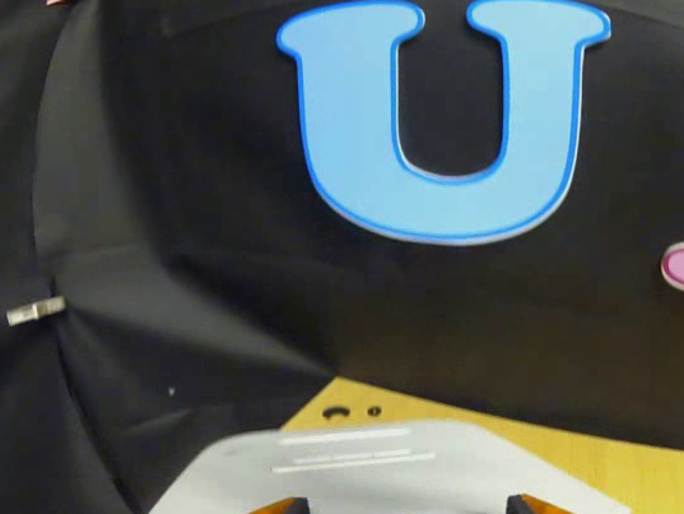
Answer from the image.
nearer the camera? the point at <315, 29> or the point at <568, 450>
the point at <315, 29>
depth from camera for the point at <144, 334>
680 mm
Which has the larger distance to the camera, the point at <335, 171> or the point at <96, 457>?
the point at <96, 457>
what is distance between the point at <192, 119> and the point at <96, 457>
686 mm
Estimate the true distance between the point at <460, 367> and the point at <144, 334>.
556 mm
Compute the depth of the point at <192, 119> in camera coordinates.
518 mm
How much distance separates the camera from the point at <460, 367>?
533 mm
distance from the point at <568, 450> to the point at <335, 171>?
548 mm
